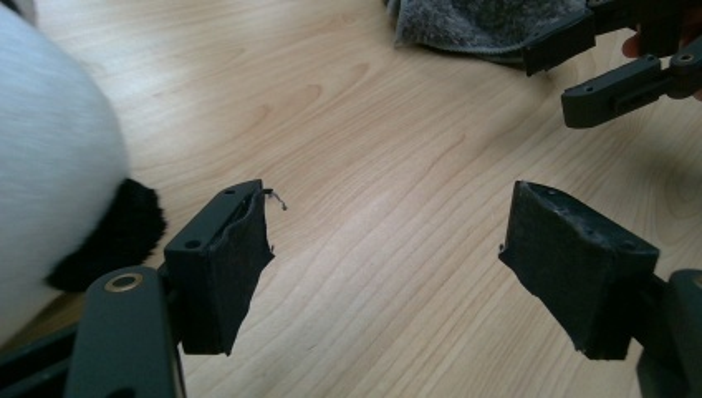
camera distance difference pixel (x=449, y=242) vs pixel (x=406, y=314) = 3 cm
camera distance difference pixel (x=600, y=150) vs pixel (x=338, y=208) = 7 cm
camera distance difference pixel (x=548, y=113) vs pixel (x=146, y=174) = 10 cm
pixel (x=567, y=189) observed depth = 23 cm
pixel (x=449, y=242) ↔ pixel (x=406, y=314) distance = 5 cm
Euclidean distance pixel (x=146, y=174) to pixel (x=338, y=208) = 10 cm
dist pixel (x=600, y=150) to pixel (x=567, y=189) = 6 cm
